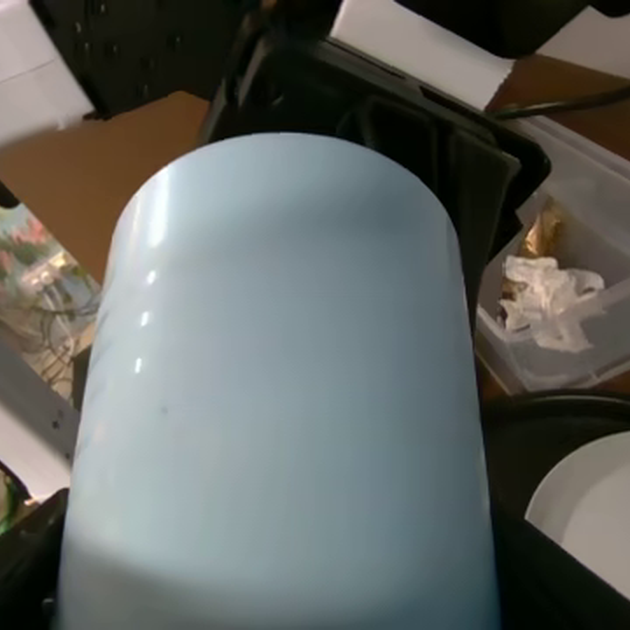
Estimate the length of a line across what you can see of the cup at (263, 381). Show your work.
Actual span ≈ 6.0 cm
Edges: (88, 381), (475, 381)
Span in the image = 475 - 88 = 387 px
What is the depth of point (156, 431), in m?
0.074
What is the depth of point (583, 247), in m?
0.596
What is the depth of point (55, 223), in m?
0.938
